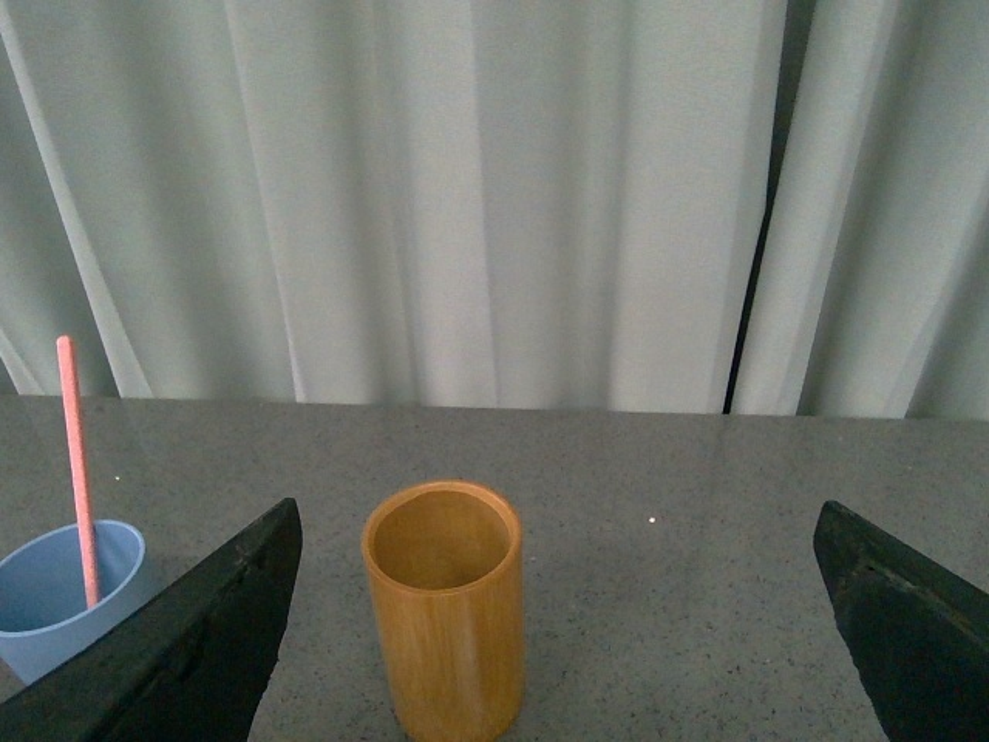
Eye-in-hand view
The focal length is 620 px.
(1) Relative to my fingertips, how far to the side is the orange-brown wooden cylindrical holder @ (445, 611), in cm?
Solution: 3.1 to the left
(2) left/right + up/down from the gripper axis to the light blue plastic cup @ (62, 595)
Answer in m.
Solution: 0.267 to the left; 0.225 down
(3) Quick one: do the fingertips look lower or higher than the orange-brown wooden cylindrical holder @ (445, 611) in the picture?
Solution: Higher
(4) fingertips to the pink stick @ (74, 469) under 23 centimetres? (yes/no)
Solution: No
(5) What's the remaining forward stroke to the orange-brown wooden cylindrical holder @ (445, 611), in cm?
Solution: 11.4
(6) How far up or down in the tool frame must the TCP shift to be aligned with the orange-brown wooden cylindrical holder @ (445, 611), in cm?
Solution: 16.3 down
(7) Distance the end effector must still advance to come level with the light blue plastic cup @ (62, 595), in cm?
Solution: 17.3
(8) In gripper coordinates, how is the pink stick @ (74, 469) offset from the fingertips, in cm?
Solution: 24.8 to the left; 14.9 down; 19.8 forward
